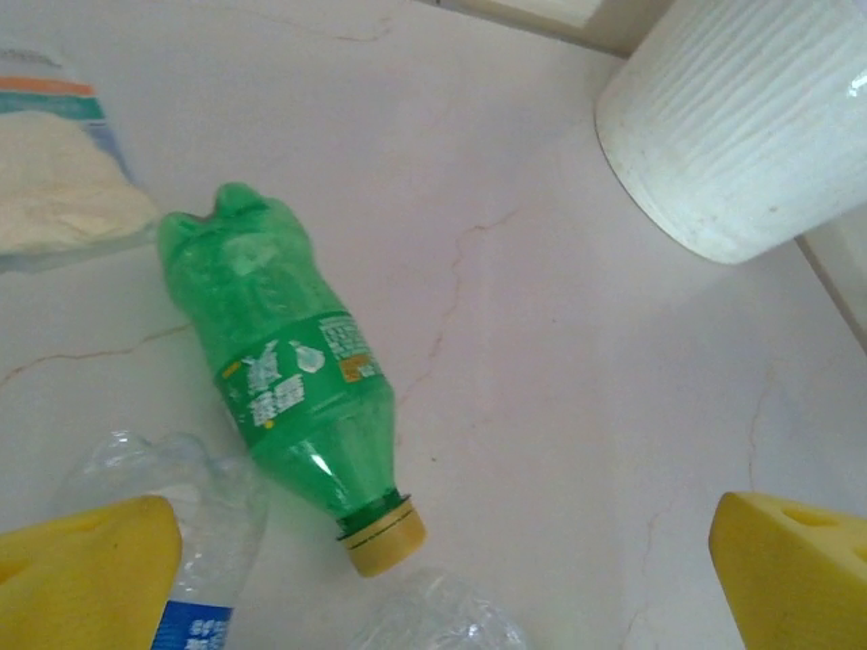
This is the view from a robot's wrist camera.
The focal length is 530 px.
(1) What is the current distance between the fingertips and the green bottle?
Options: 188 mm | 109 mm
Solution: 109 mm
